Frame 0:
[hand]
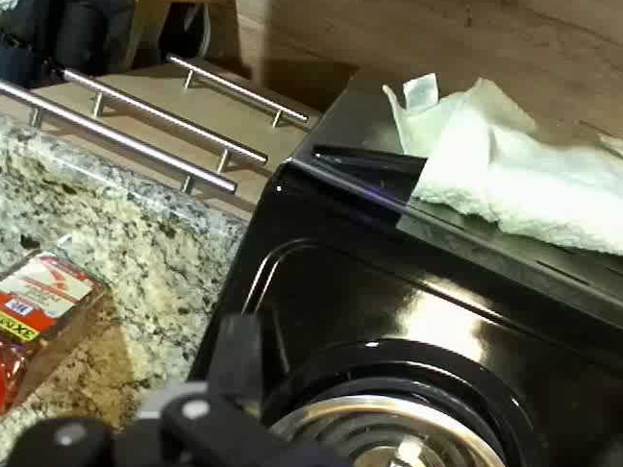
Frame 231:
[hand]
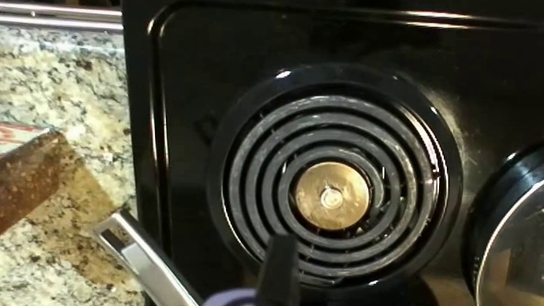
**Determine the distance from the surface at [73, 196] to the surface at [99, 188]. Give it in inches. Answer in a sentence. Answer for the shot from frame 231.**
Measured point to point, the surface at [73, 196] and the surface at [99, 188] are 1.0 in apart.

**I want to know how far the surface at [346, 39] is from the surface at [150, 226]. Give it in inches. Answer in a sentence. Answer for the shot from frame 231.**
In the real scene, the surface at [346, 39] and the surface at [150, 226] are separated by 7.8 in, point to point.

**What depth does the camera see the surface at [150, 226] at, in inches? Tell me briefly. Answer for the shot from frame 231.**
The surface at [150, 226] sits 17.1 in from the camera.

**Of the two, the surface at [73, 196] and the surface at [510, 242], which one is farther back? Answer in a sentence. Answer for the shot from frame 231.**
Of the surface at [73, 196] and the surface at [510, 242], the one sitting further away is the surface at [73, 196].

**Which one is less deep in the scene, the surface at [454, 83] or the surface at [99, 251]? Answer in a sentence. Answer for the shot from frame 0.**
Comparing the surface at [454, 83] and the surface at [99, 251], the smaller distance from the camera belongs to the surface at [99, 251].

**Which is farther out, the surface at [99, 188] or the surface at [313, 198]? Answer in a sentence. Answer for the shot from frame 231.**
Ranking the surface at [99, 188] and the surface at [313, 198] by depth, the farther comes out as the surface at [99, 188].

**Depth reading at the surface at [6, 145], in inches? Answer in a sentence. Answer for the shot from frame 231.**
The range from the camera to the surface at [6, 145] is 17.1 in.

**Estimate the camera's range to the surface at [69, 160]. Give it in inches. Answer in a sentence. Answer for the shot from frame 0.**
The distance from the camera to the surface at [69, 160] is 18.7 in.

